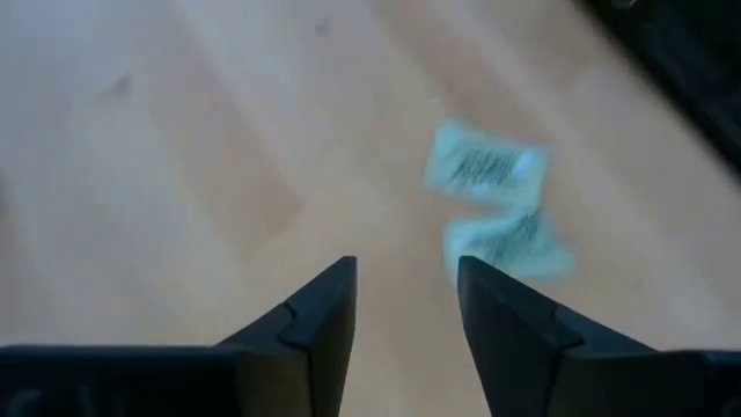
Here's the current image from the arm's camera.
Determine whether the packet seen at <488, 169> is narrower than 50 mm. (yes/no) Yes.
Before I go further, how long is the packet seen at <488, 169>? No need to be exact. 6 cm.
